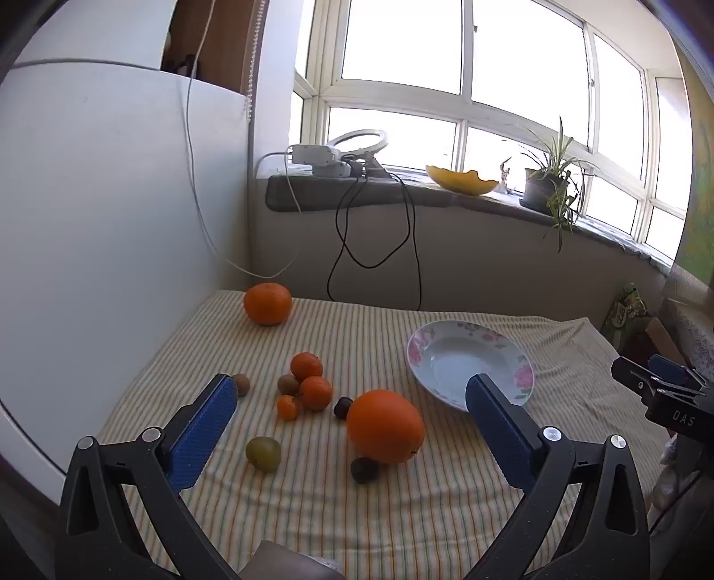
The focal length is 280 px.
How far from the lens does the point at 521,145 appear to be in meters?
1.062

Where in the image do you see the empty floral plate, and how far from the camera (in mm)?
(518, 357), 321 mm

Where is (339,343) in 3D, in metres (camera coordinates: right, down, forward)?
(-0.017, 0.064, 0.374)

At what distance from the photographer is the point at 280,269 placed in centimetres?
64.2

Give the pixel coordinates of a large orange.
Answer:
[385,426]

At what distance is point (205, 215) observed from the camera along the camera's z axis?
0.410 meters

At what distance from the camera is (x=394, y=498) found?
0.186 m

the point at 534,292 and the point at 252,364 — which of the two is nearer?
the point at 252,364

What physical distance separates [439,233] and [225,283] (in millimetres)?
473

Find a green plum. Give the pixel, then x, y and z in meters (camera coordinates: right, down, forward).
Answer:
[263, 453], at (-0.075, 0.134, 0.199)

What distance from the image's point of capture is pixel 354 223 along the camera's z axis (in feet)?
1.908

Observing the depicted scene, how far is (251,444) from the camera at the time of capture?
20.3cm

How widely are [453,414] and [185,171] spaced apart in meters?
0.489

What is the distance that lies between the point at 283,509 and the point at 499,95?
5.429 ft

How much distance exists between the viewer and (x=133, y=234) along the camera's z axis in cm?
24.7

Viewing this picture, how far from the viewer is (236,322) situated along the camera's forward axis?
39.3 cm

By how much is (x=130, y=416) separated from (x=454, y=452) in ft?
1.160

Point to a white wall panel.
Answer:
[112, 201]

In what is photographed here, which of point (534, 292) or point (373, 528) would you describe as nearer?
point (373, 528)

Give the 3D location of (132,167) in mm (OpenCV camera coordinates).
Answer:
(-255, -150, 216)

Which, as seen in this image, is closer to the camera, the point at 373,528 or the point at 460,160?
the point at 373,528
